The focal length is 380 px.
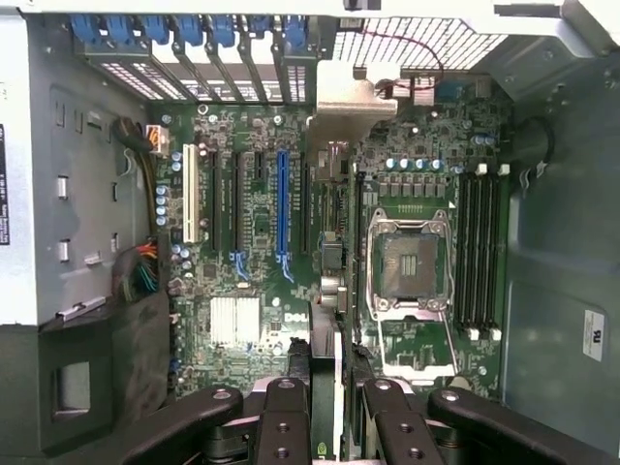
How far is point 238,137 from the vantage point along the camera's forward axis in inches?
13.50

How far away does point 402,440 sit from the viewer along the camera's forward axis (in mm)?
78

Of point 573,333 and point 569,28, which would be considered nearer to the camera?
point 569,28

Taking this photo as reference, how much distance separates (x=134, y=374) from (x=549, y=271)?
316 mm

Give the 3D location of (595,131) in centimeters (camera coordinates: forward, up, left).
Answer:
(23.8, 6.7, -18.0)

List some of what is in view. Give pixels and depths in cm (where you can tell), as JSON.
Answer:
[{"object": "motherboard", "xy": [242, 290], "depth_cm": 35.0}, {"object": "gpu", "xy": [338, 349]}, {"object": "CPU socket", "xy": [412, 263], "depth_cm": 34.9}, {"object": "bracket", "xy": [353, 102], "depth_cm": 11.0}]

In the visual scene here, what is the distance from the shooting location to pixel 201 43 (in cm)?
22.7

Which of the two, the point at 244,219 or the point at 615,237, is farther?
the point at 244,219

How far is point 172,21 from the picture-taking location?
223mm

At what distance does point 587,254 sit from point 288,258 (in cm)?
22.5

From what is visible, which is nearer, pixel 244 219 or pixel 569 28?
pixel 569 28

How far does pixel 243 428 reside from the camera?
94 mm

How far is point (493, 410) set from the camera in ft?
0.302

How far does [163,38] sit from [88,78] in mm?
67

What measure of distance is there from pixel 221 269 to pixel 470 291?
22.9cm

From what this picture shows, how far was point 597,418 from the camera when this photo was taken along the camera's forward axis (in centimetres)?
23.0

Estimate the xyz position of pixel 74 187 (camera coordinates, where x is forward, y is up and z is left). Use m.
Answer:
(0.238, 0.031, 0.148)

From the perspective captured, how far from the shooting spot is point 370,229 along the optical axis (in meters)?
0.347
